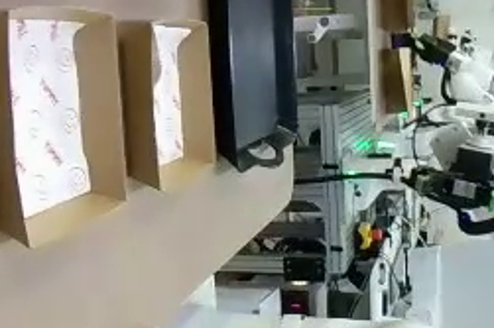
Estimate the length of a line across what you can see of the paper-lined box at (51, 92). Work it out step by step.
True size ≈ 15.5 cm
Endpoints: (46, 9), (60, 236)
Size in pixels = √((60 - 46)² + (236 - 9)²) = 227 px
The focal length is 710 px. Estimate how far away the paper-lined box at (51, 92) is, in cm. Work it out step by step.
Depth = focal length × true size / size in pixels = 710 × 15.5 / 227 = 48.5 cm
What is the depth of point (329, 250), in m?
2.597
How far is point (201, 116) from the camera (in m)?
0.743
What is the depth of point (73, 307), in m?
0.510
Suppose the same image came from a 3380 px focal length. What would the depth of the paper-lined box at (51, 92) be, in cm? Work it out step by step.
Depth = focal length × true size / size in pixels = 3380 × 15.5 / 227 = 230.8 cm
